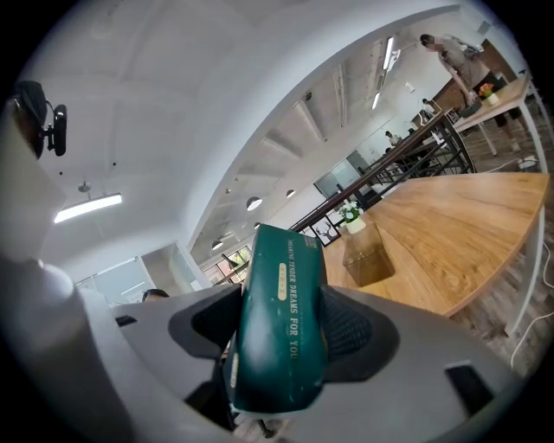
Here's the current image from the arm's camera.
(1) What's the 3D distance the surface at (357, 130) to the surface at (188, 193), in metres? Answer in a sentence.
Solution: The distance is about 6.51 m.
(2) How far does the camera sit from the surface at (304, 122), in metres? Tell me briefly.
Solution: 3.85 m or so.
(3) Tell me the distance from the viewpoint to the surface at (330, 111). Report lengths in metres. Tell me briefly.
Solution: Estimated at 3.70 m.
